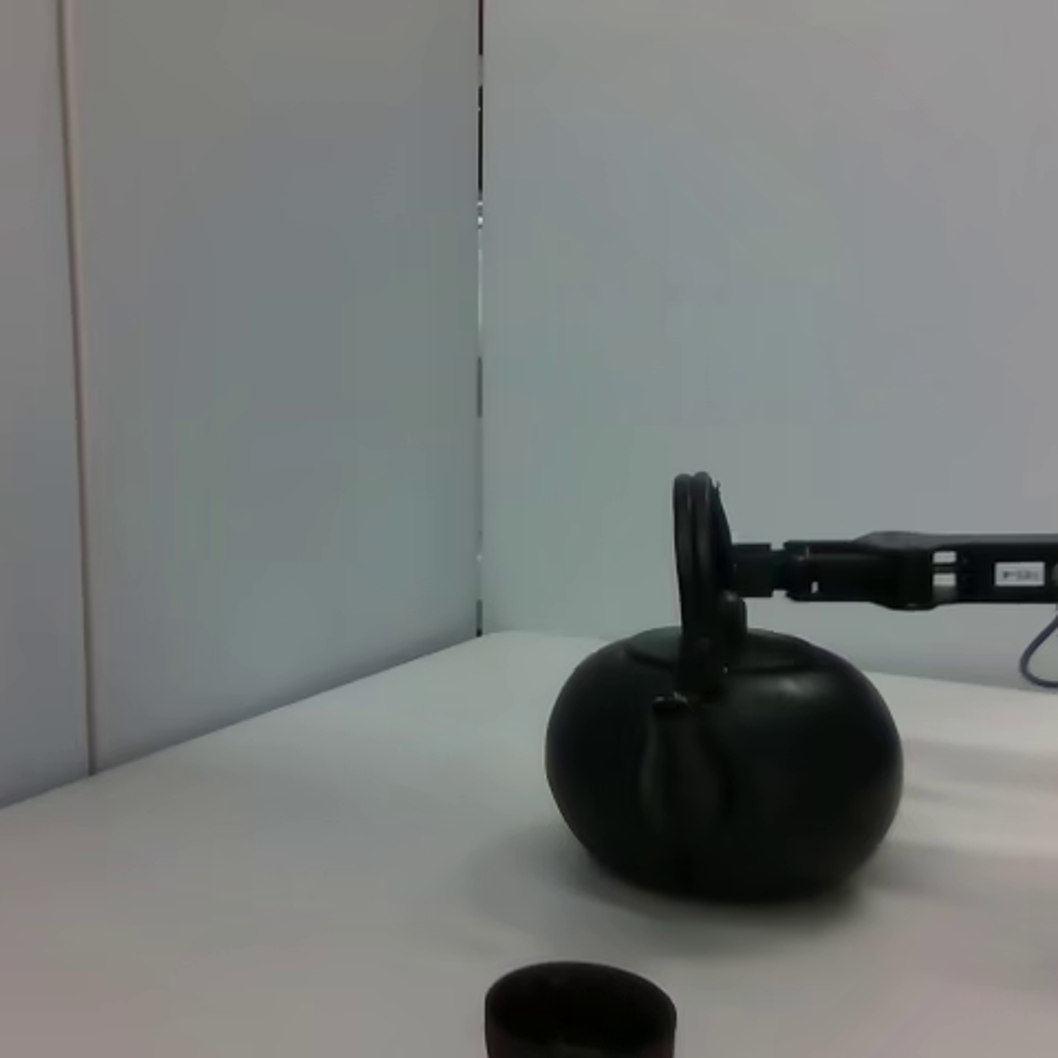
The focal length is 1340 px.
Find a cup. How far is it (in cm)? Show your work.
Pixel: (554, 1008)
Edge pixels: (486, 1010), (675, 1010)
Span in the image = 675 - 486 = 189 px
Physical span ≈ 5.1 cm
Distance = focal length × physical span / span in the image = 1340 × 5.1 / 189 = 36.2 cm
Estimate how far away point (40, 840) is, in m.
0.573
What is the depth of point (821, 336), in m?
0.847
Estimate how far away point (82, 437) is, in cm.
64.4
